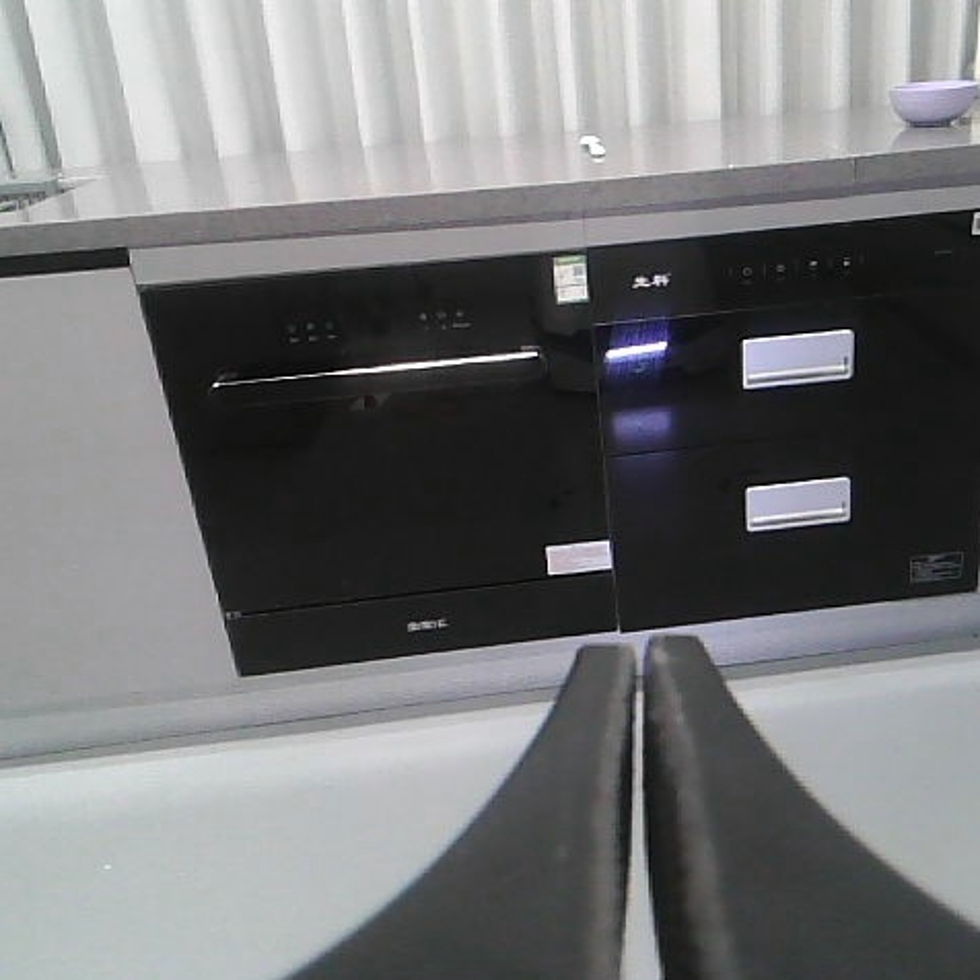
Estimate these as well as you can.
For the black built-in oven located at column 388, row 427, the width is 58 cm.
